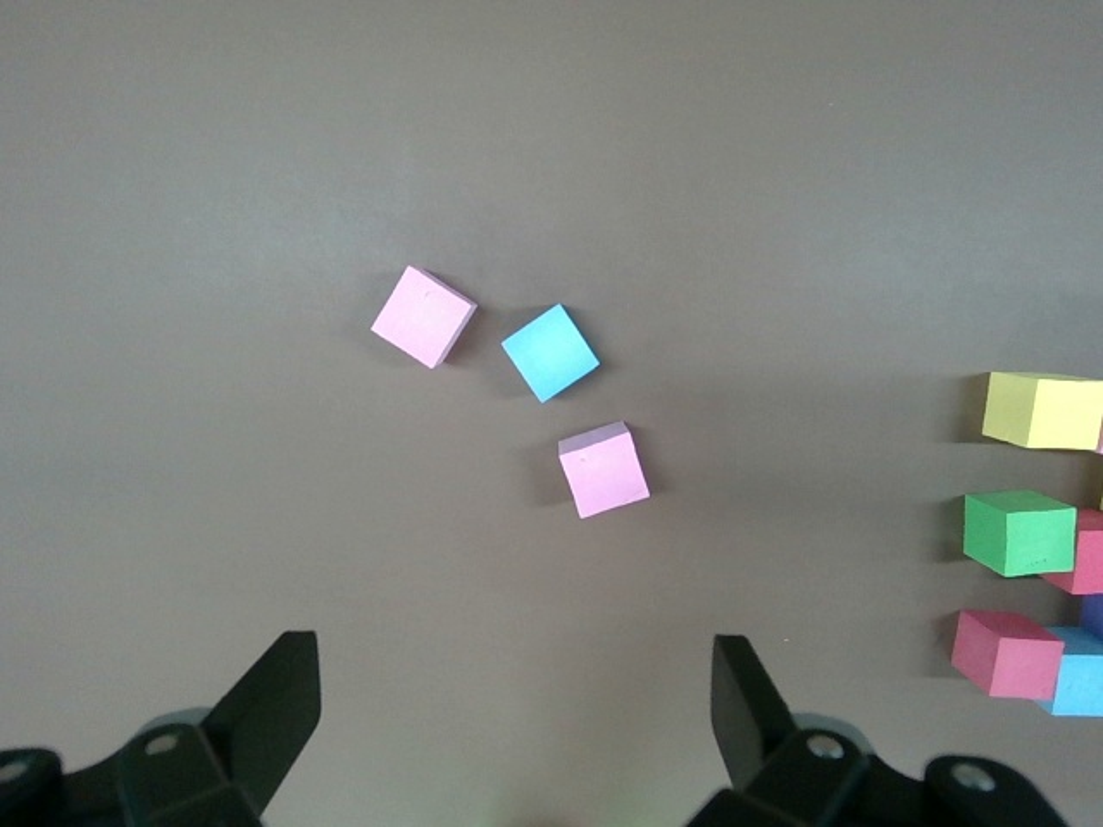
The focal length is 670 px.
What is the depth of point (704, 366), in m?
0.61
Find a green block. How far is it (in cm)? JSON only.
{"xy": [1021, 533], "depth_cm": 58.1}
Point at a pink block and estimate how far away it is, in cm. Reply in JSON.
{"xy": [423, 317], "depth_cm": 54.9}
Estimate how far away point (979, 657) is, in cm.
62.8
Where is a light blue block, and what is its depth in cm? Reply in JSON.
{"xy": [1078, 696], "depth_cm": 61.4}
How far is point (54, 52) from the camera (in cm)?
56.3
